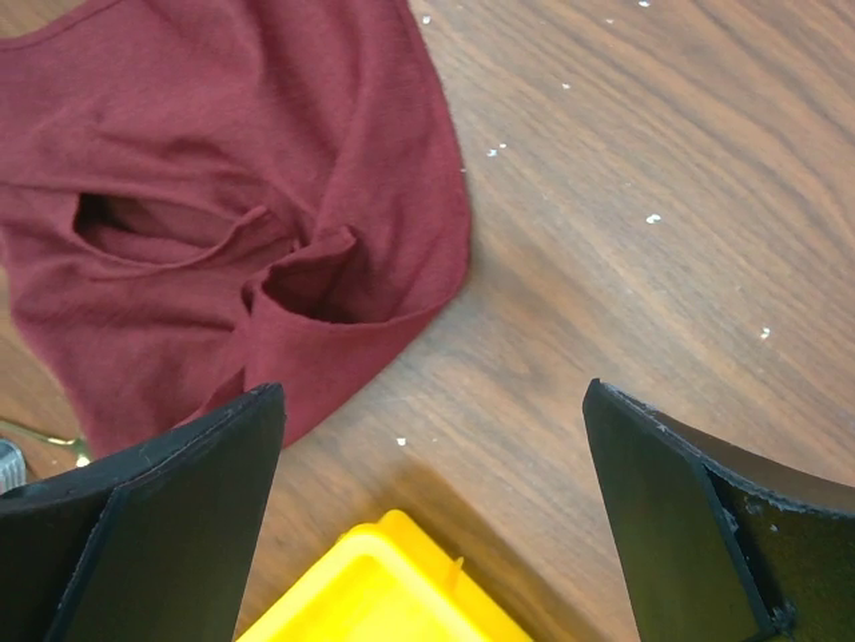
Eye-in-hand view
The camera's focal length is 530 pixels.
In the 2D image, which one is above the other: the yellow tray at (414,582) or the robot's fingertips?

the robot's fingertips

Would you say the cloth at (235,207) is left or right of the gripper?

left

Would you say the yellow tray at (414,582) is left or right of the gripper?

left

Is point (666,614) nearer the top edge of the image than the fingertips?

no

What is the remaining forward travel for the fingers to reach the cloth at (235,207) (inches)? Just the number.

7.0

